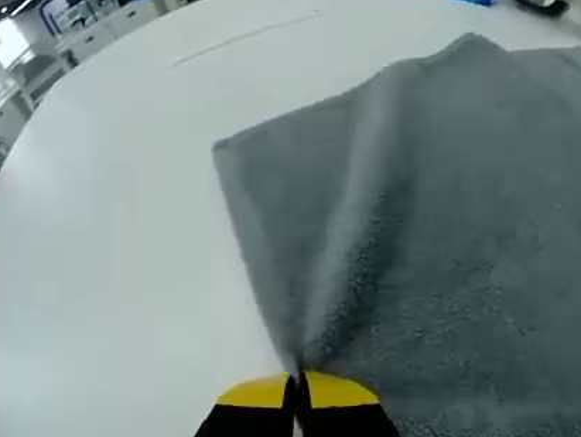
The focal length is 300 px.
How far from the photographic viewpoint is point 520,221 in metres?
0.129

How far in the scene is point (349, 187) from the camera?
0.543 ft

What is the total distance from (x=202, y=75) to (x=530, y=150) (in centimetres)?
33.2

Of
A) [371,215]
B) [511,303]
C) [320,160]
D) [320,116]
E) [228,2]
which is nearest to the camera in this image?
[511,303]

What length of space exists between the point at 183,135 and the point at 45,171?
24.6 cm

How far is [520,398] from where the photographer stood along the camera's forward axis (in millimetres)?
84

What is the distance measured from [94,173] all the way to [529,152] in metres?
0.370

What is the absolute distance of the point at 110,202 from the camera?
8.56 inches

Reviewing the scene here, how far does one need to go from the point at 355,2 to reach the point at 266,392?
1.815ft

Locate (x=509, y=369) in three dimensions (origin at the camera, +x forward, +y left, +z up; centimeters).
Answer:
(9.3, -9.8, -6.4)

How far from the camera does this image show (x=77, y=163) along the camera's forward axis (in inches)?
11.08

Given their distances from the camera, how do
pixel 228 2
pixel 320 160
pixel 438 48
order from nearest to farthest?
pixel 320 160
pixel 438 48
pixel 228 2

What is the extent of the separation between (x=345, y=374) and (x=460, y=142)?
152 millimetres

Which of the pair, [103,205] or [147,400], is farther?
[103,205]

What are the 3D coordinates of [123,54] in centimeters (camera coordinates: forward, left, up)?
(54.5, 38.3, 39.3)

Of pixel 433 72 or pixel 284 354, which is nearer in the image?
pixel 284 354

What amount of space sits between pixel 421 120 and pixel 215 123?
164 millimetres

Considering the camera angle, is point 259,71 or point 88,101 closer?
point 259,71

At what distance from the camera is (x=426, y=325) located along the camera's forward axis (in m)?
0.117

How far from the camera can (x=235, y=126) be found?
0.233 meters

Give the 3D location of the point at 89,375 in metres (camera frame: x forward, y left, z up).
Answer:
(0.134, 0.124, -0.092)

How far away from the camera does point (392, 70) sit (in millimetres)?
215

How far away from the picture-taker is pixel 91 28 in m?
1.667
